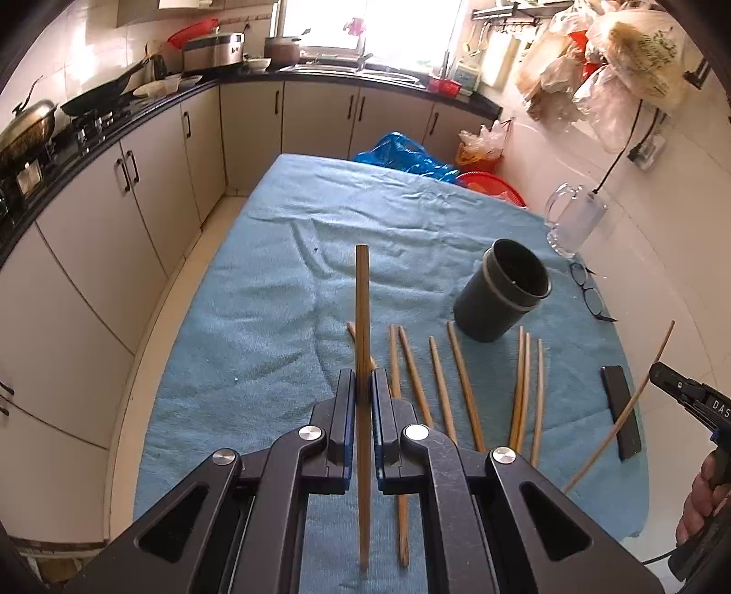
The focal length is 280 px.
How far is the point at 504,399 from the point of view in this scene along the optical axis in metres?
0.276

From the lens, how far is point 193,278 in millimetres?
1148

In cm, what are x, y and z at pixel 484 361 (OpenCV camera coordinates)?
(14.1, 6.6, 30.2)

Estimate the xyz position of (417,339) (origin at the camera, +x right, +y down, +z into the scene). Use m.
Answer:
(0.059, 0.038, 0.304)

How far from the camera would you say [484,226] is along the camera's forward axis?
1.565ft

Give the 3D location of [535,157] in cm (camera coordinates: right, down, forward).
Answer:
(67.0, -57.4, 83.5)

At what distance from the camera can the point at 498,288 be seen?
256 mm

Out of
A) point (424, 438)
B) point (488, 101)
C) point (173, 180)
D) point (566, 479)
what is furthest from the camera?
point (488, 101)

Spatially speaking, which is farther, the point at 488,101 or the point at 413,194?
the point at 488,101

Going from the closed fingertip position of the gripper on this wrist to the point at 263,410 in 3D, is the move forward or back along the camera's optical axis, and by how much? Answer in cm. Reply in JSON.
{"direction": "forward", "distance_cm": 9.6}

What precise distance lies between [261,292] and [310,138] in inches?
51.07

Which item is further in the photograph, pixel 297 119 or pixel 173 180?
pixel 297 119

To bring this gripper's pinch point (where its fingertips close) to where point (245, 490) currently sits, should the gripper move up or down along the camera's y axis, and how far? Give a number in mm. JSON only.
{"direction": "down", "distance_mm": 18}

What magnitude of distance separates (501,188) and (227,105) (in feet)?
4.504

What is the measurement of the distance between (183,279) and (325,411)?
1.341m

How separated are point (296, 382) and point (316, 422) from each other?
173 millimetres

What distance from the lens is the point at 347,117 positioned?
116.9 centimetres

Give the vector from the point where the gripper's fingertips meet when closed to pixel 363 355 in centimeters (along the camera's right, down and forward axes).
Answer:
(0.0, -1.3, -1.3)

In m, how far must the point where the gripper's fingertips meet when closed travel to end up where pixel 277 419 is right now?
0.138

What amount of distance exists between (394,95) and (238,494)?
4.817ft

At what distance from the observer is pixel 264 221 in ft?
1.217

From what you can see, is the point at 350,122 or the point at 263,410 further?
the point at 350,122

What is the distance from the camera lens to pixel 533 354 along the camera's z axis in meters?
0.321

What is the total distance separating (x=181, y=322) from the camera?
3.295ft

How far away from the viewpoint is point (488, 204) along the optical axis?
534 millimetres

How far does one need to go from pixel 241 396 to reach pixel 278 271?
0.509ft

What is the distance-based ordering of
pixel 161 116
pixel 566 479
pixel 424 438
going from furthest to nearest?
pixel 161 116 > pixel 566 479 > pixel 424 438
